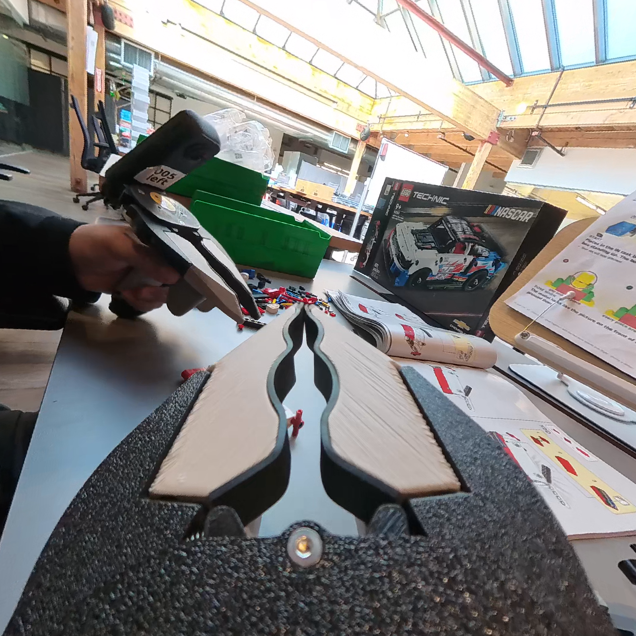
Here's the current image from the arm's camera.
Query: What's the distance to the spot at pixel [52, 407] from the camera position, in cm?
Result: Approx. 20.7 centimeters
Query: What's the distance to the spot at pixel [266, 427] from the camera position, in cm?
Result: Approx. 7.5 centimeters
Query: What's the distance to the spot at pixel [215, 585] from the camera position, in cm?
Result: Approx. 4.4 centimeters
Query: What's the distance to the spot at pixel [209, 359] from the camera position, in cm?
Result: Approx. 31.7 centimeters
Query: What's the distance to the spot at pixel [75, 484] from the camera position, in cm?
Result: Approx. 16.5 centimeters
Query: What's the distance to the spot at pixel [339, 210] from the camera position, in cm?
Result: Approx. 358.3 centimeters
